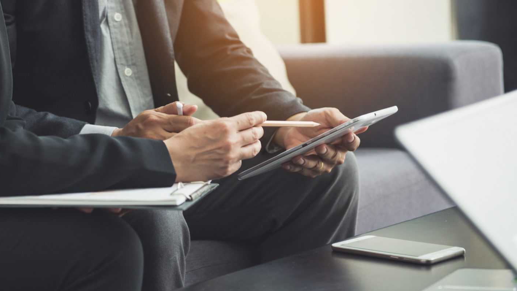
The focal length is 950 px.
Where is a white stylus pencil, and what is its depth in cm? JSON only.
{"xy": [288, 124], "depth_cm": 114.5}
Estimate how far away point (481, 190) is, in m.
0.78
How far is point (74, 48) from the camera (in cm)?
141.7
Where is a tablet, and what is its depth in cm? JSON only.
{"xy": [317, 141], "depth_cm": 115.5}
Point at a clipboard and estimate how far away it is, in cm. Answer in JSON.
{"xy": [182, 206], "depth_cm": 93.1}
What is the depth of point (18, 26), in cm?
141.1
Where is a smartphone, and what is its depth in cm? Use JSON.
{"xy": [398, 249], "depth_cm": 106.2}
